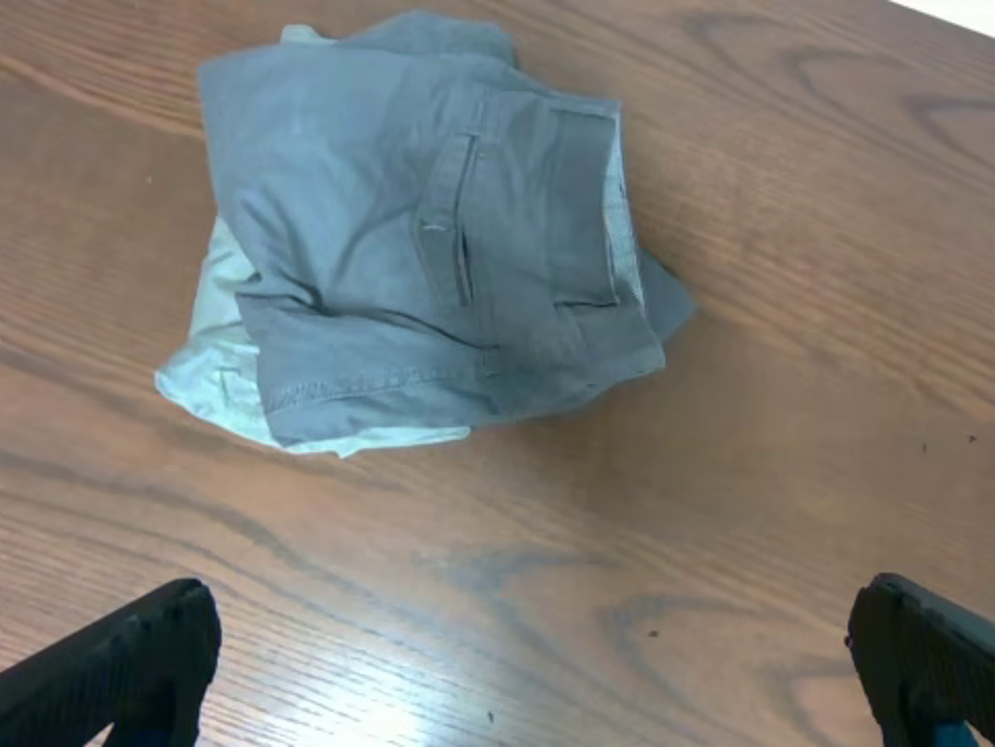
gripper tip distance to the grey cloth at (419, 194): 365 mm
